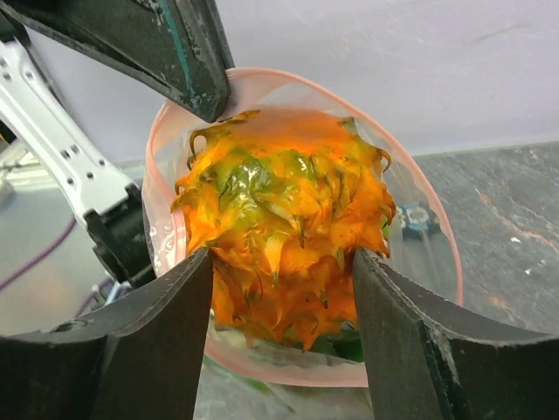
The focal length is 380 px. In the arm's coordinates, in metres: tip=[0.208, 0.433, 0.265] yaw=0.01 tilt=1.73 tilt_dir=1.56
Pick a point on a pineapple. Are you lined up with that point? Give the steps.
Pineapple: pixel (284, 200)
Spot straight below the gripper: (282, 253)
Offset right in the picture ≈ 0.005 m
Offset up in the picture ≈ 0.002 m
Picture right, in the arm's axes = (cos(yaw), sin(yaw)) = (cos(0.01), sin(0.01)) = (1.000, 0.010)
Picture up, in the arm's axes = (-sin(yaw), cos(yaw)) = (-0.010, 1.000)
Move = offset right × picture right + offset up × picture up = 0.005 × (1.000, 0.010) + 0.002 × (-0.010, 1.000) = (0.005, 0.002) m
Goal = tip + move = (0.208, 0.433) + (0.005, 0.002) = (0.213, 0.435) m
Distance to move = √(0.005² + 0.002²) = 0.005 m
Lined up (within 0.02 m)? 0.005 < 0.02, so yes
